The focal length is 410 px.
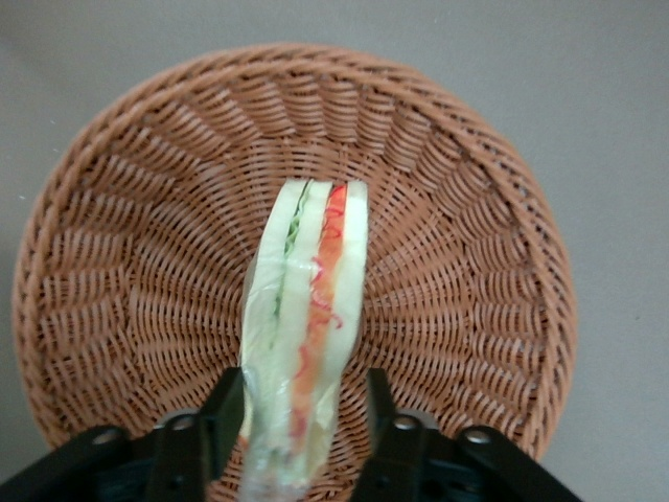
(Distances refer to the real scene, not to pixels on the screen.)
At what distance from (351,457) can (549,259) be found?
166mm

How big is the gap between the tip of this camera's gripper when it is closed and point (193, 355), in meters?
0.119

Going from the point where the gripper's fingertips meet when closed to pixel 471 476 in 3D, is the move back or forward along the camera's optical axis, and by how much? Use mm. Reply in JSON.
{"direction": "back", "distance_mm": 64}

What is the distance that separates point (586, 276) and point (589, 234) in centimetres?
2.6

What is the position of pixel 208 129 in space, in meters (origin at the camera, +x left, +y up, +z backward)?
(0.071, 0.070, -0.221)

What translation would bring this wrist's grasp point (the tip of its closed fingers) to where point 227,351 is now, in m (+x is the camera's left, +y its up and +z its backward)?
(0.056, -0.007, -0.088)

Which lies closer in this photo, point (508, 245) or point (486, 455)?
point (486, 455)

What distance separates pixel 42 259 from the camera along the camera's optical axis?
0.694ft

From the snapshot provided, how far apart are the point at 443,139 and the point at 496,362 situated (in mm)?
126

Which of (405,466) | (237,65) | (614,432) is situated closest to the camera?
(405,466)

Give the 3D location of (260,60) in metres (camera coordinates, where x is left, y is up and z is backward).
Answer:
(0.037, 0.095, -0.194)

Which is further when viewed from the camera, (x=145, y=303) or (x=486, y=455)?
(x=145, y=303)

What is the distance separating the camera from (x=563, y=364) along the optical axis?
20.1cm

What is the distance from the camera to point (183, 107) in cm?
20.5

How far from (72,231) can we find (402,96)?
187 millimetres

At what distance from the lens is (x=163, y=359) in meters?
0.254

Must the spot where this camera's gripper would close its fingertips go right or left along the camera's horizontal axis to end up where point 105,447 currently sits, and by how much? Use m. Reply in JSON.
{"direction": "left", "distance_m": 0.047}

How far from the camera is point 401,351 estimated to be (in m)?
0.245

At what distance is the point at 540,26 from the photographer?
0.238 metres

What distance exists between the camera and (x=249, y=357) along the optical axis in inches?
6.17

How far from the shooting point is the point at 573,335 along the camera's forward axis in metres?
0.199

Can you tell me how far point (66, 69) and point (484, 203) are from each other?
0.863 feet

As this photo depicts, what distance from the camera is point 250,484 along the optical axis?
0.160 meters

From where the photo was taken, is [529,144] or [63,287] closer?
[63,287]

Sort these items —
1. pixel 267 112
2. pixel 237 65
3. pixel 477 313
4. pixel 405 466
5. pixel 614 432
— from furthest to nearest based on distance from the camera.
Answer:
pixel 614 432
pixel 477 313
pixel 267 112
pixel 237 65
pixel 405 466

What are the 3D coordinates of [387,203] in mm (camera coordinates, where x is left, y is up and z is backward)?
(-29, 31, -237)

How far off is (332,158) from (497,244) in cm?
10.2
